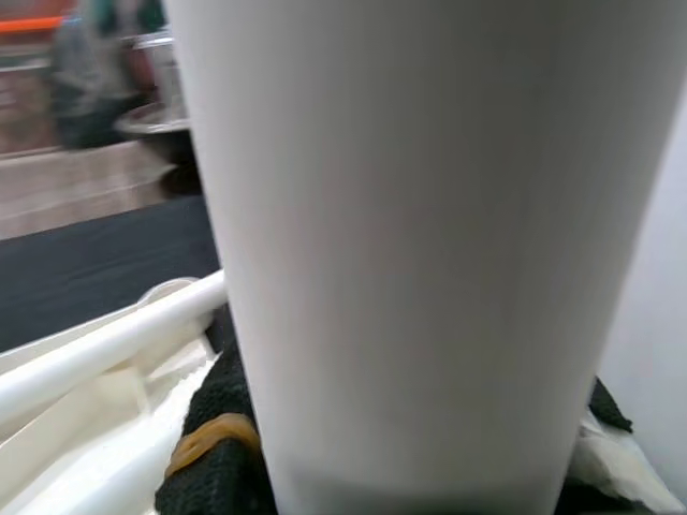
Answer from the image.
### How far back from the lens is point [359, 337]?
0.049 metres

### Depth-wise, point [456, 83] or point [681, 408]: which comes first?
point [456, 83]

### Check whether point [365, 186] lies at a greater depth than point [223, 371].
no

